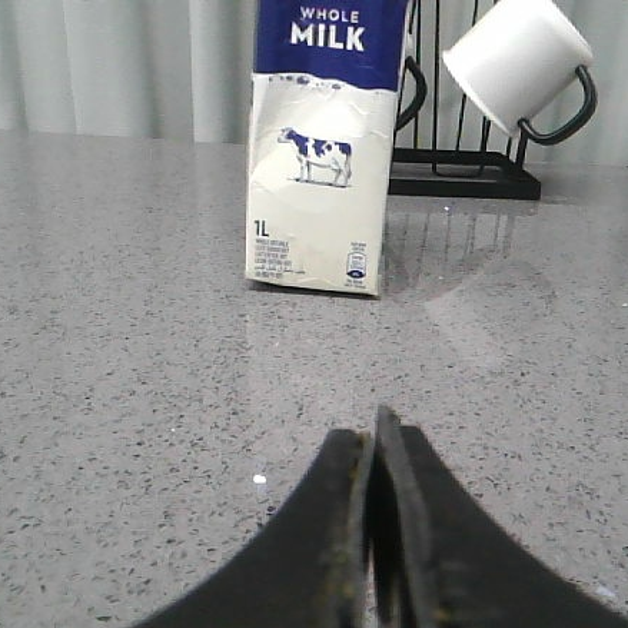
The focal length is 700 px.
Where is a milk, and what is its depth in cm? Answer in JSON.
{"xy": [328, 65], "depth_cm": 33.8}
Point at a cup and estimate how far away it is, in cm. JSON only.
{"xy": [521, 53], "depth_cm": 52.9}
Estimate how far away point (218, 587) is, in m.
0.070
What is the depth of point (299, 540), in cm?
8.1
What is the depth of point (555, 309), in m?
0.394
